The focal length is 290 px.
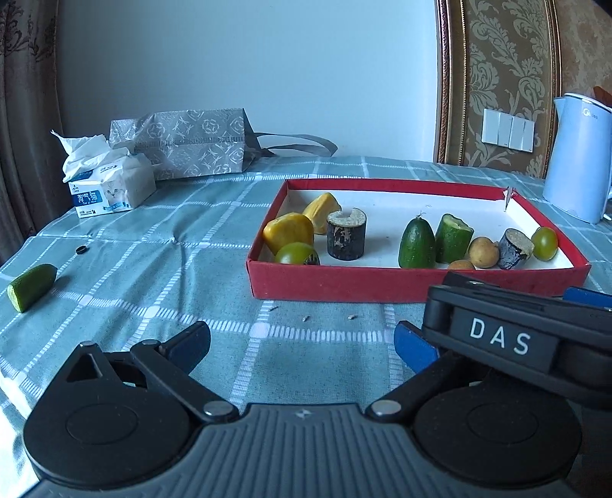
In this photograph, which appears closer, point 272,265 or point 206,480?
point 206,480

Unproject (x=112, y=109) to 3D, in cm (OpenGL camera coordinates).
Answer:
(-63.9, 48.8, -70.8)

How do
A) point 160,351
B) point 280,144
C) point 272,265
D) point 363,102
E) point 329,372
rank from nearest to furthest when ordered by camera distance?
point 160,351, point 329,372, point 272,265, point 280,144, point 363,102

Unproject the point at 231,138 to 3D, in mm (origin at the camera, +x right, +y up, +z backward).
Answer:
(-127, 207, -465)

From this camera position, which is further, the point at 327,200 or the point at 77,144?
the point at 77,144

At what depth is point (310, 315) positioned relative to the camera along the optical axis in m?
0.200

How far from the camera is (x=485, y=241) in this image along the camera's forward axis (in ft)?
0.729

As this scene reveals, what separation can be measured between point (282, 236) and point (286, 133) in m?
0.578

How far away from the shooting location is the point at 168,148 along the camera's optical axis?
18.20 inches

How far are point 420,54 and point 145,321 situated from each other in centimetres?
78.9

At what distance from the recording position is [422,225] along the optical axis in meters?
0.220

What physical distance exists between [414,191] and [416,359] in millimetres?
282

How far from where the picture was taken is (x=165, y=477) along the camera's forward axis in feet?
0.118

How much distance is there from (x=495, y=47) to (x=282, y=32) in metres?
0.552

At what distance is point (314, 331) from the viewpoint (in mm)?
186

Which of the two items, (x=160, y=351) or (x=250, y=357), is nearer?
(x=160, y=351)

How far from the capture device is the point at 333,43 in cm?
57.7

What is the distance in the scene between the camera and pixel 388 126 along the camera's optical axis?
26.55 inches

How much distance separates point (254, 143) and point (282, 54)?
31.2cm

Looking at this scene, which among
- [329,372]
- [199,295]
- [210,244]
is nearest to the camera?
[329,372]

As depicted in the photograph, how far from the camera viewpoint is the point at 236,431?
0.052m

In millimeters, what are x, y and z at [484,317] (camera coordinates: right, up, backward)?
(57, -19, -76)

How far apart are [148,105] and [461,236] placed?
898 mm
